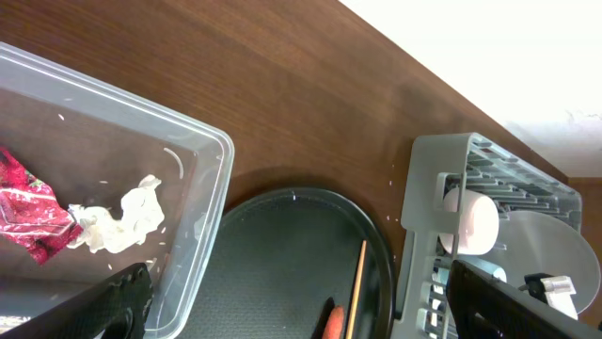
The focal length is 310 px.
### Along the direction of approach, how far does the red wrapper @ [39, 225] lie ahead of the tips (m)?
0.149

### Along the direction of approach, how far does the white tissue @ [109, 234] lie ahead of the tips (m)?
0.163

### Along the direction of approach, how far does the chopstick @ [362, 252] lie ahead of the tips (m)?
0.307

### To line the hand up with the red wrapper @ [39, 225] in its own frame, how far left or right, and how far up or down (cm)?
left 23.3, then down 9.0

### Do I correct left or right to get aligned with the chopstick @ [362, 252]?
right

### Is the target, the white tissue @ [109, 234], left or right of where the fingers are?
left

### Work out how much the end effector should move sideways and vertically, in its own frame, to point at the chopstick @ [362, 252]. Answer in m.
right 0.097, then down 0.259

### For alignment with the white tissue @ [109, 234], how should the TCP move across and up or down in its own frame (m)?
left 0.184, then down 0.111

